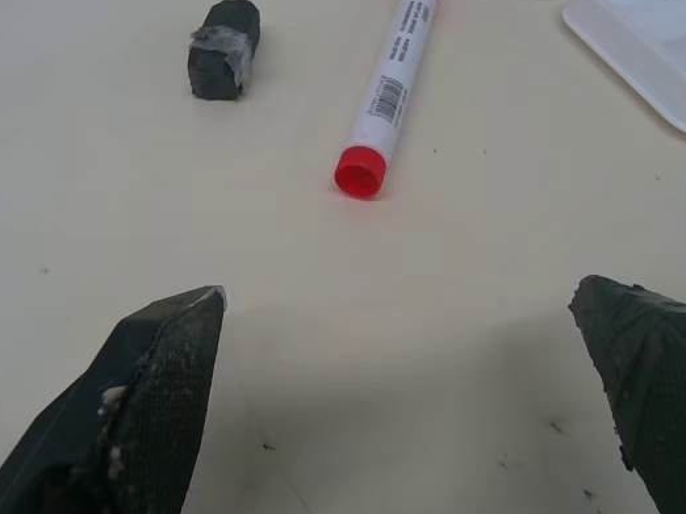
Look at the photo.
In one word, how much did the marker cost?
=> Unknown
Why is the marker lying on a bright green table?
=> The table isn't bright green; the marker is lying on a pale, off-white surface.
Pixel 643,339 — depth?
=> 7.8 centimetres
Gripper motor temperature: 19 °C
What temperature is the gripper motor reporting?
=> The gripper motor is reporting 19 °C.
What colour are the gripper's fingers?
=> The gripper's fingers are black.
How far is the red marker near 394,69 from me, looking through this camera?
=> 16.8 centimetres
